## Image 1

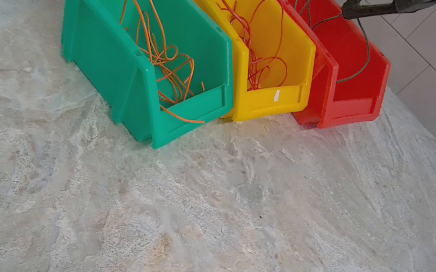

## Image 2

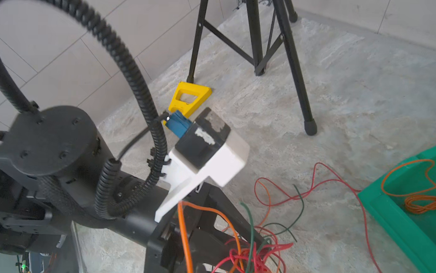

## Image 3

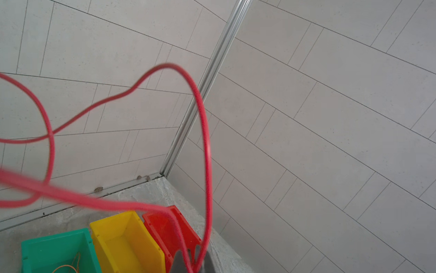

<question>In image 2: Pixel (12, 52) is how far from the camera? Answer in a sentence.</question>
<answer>In camera coordinates, pixel (12, 52) has a depth of 18.2 in.</answer>
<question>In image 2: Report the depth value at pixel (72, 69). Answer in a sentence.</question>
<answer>Measured from the camera, pixel (72, 69) is 22.1 in away.</answer>
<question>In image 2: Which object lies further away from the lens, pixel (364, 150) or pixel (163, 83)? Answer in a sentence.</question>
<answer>Seen from the camera, of pixel (364, 150) and pixel (163, 83) the further one is pixel (163, 83).</answer>
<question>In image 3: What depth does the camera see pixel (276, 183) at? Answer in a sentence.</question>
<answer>The picture puts pixel (276, 183) at a depth of 29.4 in.</answer>
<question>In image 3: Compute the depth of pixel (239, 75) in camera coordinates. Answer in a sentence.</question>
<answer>Pixel (239, 75) is at a depth of 30.3 in.</answer>
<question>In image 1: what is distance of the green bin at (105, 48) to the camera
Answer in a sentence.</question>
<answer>From where the picture was taken, the green bin at (105, 48) is about 12.4 in away.</answer>
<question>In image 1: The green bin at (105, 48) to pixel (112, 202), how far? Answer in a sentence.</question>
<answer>Taking depth into account, the green bin at (105, 48) and pixel (112, 202) are 5.2 in apart.</answer>
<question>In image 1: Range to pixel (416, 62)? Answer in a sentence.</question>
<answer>The picture puts pixel (416, 62) at a depth of 27.6 in.</answer>
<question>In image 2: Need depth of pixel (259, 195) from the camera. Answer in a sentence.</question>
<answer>Relative to the camera, pixel (259, 195) sits at a depth of 14.6 in.</answer>
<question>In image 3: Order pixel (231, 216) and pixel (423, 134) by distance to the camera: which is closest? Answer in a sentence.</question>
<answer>Between pixel (231, 216) and pixel (423, 134), the one more in the foreground is pixel (423, 134).</answer>
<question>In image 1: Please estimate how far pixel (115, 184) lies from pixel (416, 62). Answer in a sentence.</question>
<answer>The distance from pixel (115, 184) to pixel (416, 62) is 23.7 in.</answer>
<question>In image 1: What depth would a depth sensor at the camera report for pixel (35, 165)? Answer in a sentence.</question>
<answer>The depth of pixel (35, 165) is 10.4 in.</answer>
